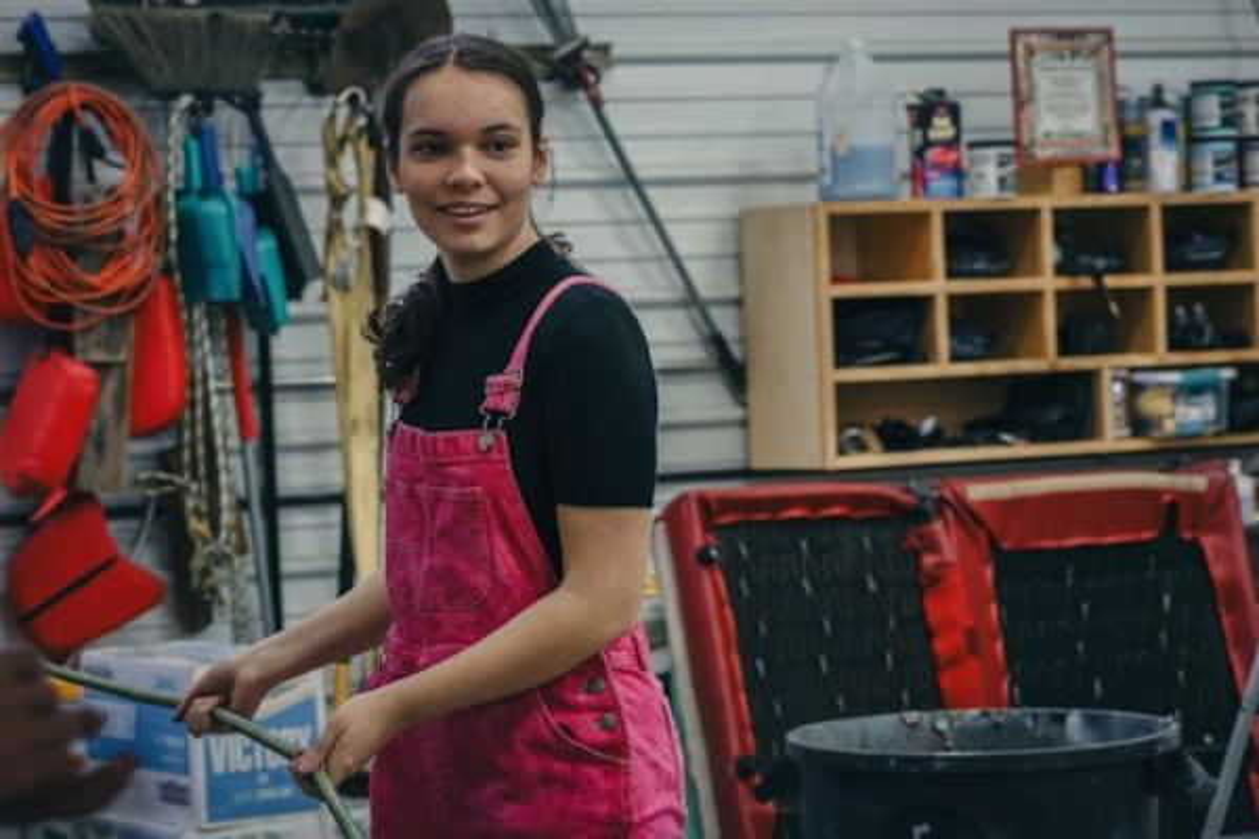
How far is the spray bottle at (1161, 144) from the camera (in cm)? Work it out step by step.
Endpoints: (1161, 85), (1165, 192)
Real size ≈ 32.6 cm
Size in pixels = √((1165 − 1161)² + (192 − 85)²) = 107 px
Focal length ≈ 2330 px
Depth = focal length × real size ÷ size in pixels = 2330 × 32.6 ÷ 107 = 709.9 cm
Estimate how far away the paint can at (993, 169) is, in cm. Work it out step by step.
Endpoints: (990, 140), (990, 197)
Real size ≈ 16.6 cm
Size in pixels = 197 − 140 = 57 px
Depth = focal length × real size ÷ size in pixels = 2330 × 16.6 ÷ 57 = 678.6 cm
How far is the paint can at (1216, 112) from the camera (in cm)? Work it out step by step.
Endpoints: (1213, 80), (1213, 137)
Real size ≈ 17.3 cm
Size in pixels = 137 − 80 = 57 px
Depth = focal length × real size ÷ size in pixels = 2330 × 17.3 ÷ 57 = 707.2 cm
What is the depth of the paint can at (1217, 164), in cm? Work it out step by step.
Endpoints: (1214, 138), (1214, 191)
Real size ≈ 16.0 cm
Size in pixels = 191 − 138 = 53 px
Depth = focal length × real size ÷ size in pixels = 2330 × 16.0 ÷ 53 = 703.4 cm
